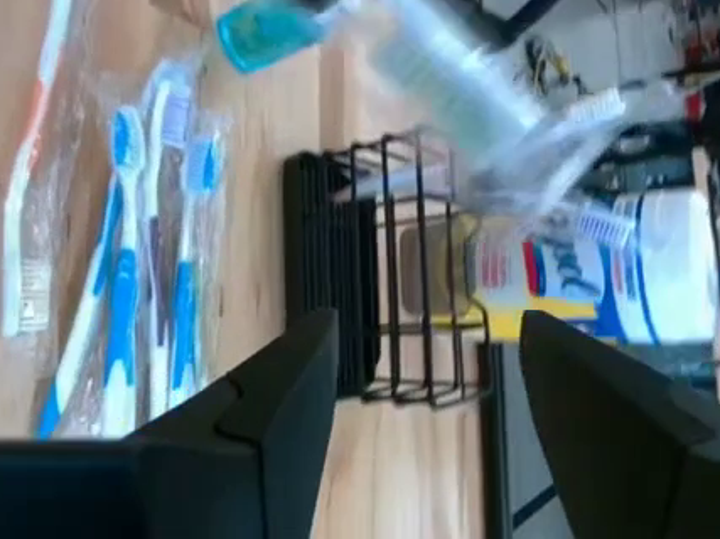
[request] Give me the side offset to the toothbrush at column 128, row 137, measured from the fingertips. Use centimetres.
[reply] left 12.2 cm
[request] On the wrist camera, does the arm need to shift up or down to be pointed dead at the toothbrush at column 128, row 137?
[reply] up
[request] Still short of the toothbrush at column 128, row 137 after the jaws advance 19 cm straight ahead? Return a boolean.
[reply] false
